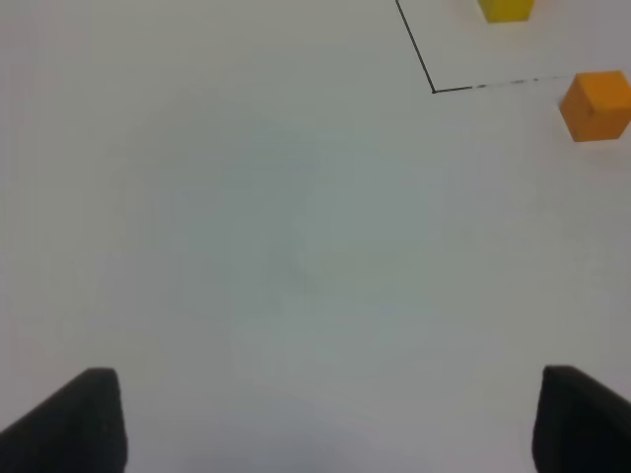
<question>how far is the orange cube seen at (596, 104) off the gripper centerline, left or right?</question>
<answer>Right 21.7 centimeters</answer>
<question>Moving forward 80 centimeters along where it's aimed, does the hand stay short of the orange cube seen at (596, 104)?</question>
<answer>No</answer>
